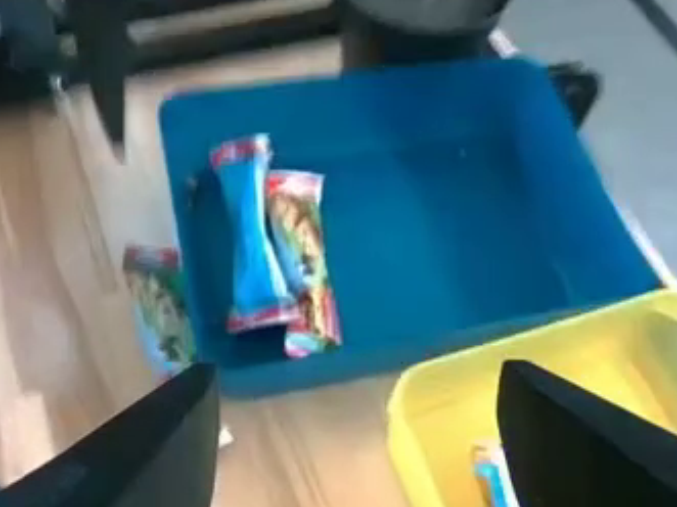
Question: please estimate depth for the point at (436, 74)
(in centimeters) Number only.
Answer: 44.0

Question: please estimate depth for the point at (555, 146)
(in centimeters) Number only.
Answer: 44.5

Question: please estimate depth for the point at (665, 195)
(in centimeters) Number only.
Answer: 163.1

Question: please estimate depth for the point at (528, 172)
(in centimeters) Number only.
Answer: 47.3

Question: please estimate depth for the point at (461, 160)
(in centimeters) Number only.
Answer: 48.8

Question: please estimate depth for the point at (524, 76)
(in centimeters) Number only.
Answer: 46.0

